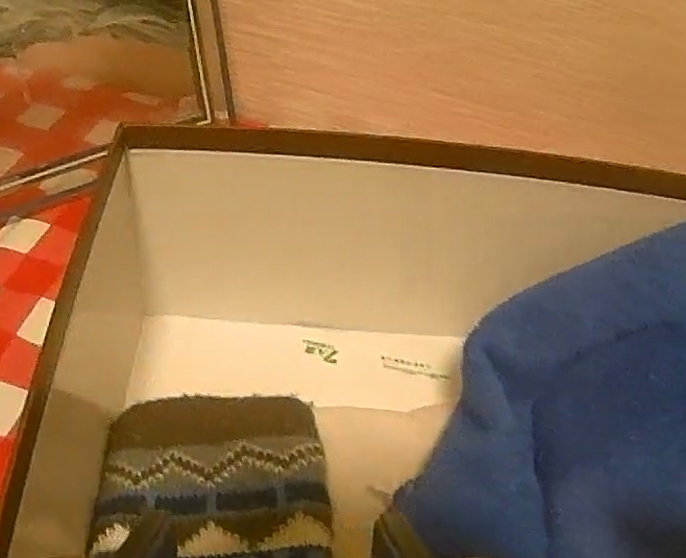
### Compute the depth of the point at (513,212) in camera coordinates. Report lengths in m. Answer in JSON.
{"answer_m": 0.335}

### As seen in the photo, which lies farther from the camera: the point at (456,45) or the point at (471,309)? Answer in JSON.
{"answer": "point at (456,45)"}

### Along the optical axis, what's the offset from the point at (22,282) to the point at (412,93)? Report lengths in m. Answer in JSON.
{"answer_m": 0.094}

